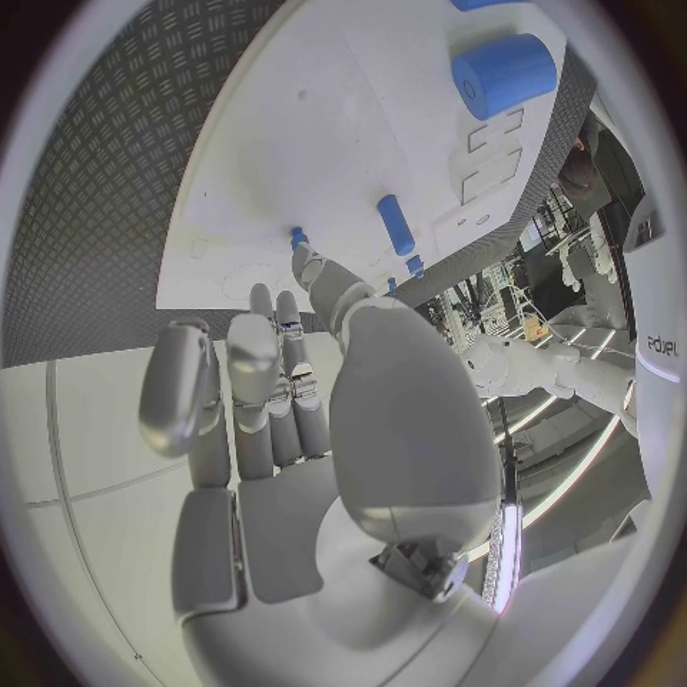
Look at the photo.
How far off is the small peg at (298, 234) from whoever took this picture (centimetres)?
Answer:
14.7 cm
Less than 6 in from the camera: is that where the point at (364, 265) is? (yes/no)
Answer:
No
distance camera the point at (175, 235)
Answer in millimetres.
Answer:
100 mm
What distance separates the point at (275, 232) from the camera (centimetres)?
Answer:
14.5 cm
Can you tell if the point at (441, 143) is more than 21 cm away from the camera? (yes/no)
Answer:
No
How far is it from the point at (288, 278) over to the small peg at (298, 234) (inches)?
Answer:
3.1 in
